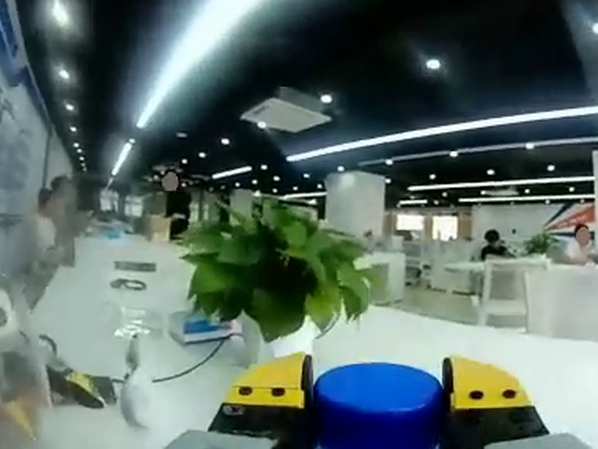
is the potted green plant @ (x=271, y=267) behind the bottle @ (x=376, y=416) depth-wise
yes

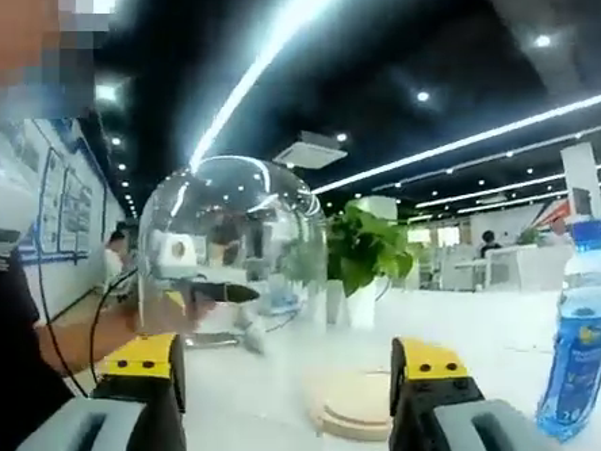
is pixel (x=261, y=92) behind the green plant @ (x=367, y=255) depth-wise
yes

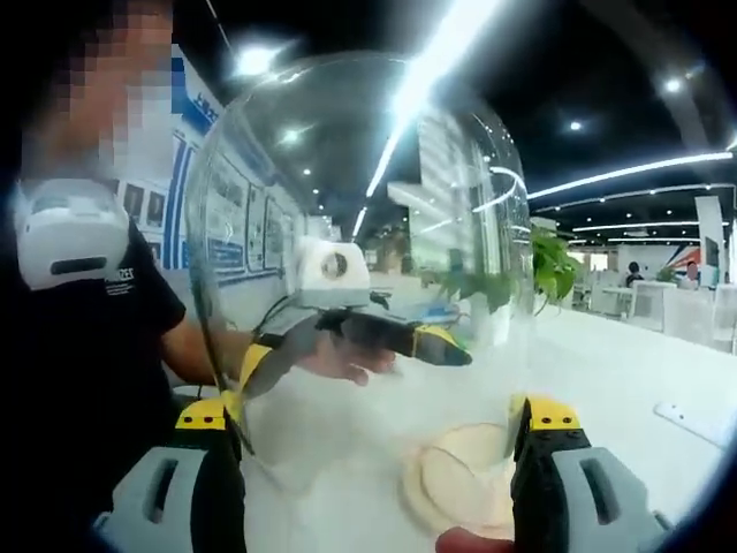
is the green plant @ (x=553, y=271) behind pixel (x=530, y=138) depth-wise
no

